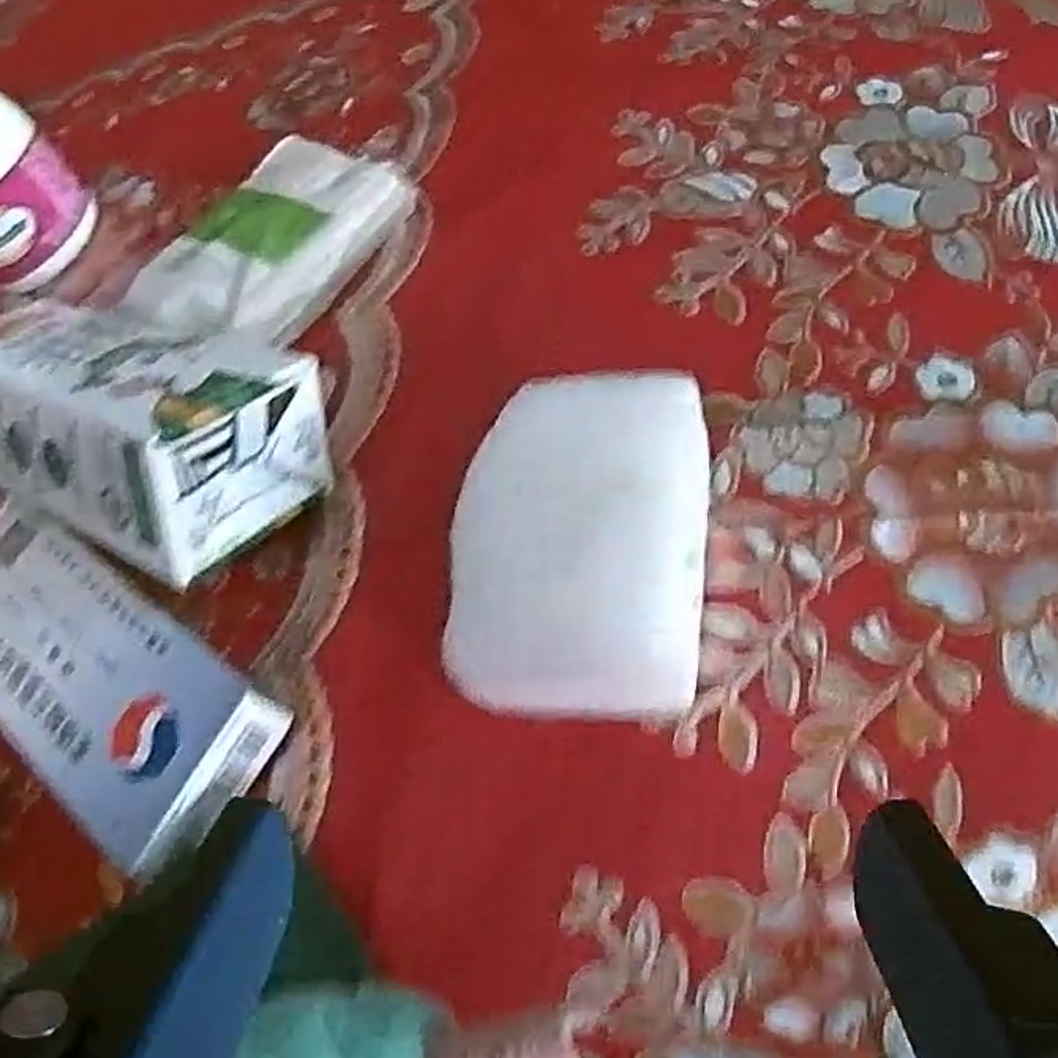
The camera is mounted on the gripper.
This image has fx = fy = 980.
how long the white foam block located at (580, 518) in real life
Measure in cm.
6 centimetres
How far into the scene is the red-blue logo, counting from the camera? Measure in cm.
18 centimetres
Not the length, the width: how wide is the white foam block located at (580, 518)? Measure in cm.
4 centimetres
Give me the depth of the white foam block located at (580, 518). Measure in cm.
16 centimetres
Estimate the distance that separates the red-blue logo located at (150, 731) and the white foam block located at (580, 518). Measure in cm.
10 centimetres
